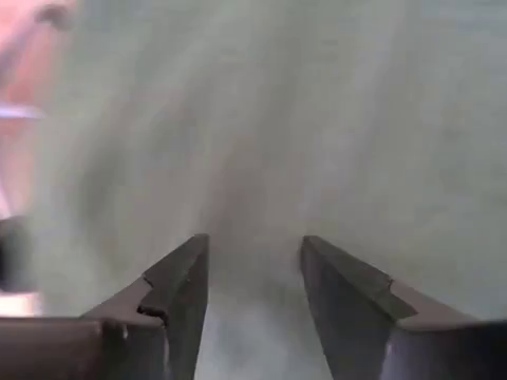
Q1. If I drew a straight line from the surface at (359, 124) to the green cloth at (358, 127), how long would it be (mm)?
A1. about 1 mm

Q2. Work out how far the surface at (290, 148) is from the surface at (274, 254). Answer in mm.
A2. about 37 mm

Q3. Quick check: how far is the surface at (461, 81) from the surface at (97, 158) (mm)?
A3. about 131 mm

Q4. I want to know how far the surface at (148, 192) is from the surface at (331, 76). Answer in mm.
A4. about 78 mm

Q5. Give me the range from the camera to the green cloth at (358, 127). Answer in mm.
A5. about 120 mm

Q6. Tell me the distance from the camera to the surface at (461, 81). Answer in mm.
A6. about 118 mm

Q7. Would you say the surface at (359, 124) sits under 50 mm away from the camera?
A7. nope

